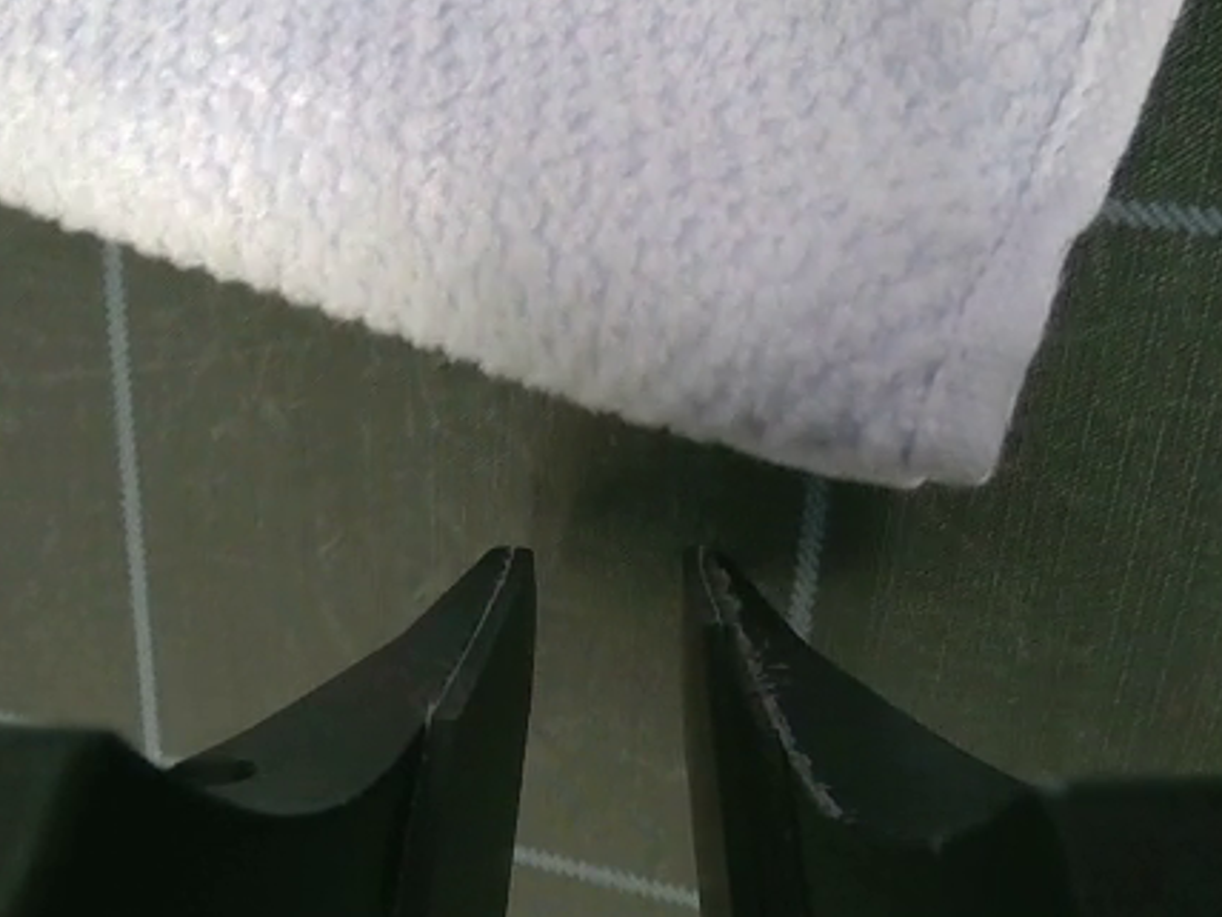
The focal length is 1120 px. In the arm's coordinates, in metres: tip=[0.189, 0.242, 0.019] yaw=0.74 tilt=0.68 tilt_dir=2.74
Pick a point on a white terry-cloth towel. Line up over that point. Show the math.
White terry-cloth towel: at (698, 98)
Where the gripper would land: (624, 565)
Error right in the picture ≈ 0.016 m
Error up in the picture ≈ 0.062 m
Picture right, in the arm's axes = (cos(yaw), sin(yaw)) = (cos(0.74), sin(0.74)) = (0.738, 0.674)
Picture up, in the arm's axes = (-sin(yaw), cos(yaw)) = (-0.674, 0.738)
Move = error right · picture right + error up · picture up = 0.016 · (0.738, 0.674) + 0.062 · (-0.674, 0.738) = (-0.030, 0.057) m
New position = tip + move = (0.189, 0.242) + (-0.030, 0.057) = (0.159, 0.299) m
Length of the move = √((-0.030)² + 0.057²) = 0.064 m
Already lined up (within 0.02 m)? 0.064 ≥ 0.02, so no
